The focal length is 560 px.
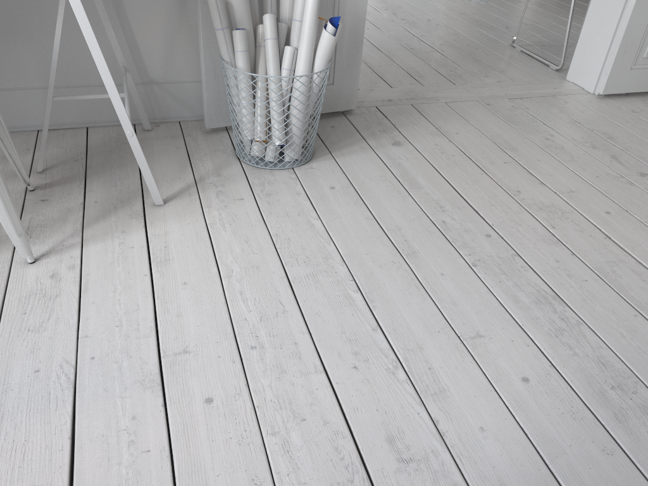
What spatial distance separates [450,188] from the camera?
77.3 inches

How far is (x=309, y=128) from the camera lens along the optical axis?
1.95m

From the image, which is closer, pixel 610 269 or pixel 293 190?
pixel 610 269

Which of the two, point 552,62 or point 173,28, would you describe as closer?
point 173,28

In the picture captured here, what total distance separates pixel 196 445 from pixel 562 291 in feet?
3.42

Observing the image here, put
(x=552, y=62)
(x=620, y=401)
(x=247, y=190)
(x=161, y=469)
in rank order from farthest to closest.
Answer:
(x=552, y=62) > (x=247, y=190) > (x=620, y=401) > (x=161, y=469)

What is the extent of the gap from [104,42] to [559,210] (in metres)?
1.71

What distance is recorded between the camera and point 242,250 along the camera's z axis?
5.21 ft

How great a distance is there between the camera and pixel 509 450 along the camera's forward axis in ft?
3.66

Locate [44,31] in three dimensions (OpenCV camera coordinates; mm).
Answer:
(-972, -727, 1952)

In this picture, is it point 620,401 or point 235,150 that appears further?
point 235,150

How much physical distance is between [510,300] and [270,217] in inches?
29.3

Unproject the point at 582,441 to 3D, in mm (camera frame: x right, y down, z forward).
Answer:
(527, 408, 1143)

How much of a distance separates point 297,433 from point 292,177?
1.04 meters

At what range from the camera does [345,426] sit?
3.71 ft

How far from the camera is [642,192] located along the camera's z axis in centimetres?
203

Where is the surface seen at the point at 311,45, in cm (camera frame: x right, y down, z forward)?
(-4, -65, 187)

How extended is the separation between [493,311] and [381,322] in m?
0.30

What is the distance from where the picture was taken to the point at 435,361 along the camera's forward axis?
129 cm

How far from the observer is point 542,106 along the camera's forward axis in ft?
8.78

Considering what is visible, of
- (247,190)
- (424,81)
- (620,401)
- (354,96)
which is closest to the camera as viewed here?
(620,401)

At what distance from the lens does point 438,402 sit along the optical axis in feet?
3.93

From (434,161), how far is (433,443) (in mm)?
1249
